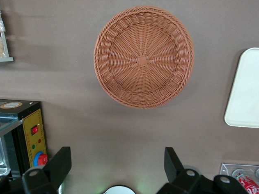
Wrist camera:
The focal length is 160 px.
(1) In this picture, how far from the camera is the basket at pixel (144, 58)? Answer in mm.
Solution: 505 millimetres, roughly.
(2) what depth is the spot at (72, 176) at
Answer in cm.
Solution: Looks like 67.5 centimetres.
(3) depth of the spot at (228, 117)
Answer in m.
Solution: About 0.555 metres.
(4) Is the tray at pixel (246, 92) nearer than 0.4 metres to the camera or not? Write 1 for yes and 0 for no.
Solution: 0
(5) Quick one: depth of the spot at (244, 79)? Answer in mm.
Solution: I'd estimate 514 millimetres.
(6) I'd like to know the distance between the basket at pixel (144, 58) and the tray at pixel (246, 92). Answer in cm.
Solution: I'd say 36.3 centimetres.
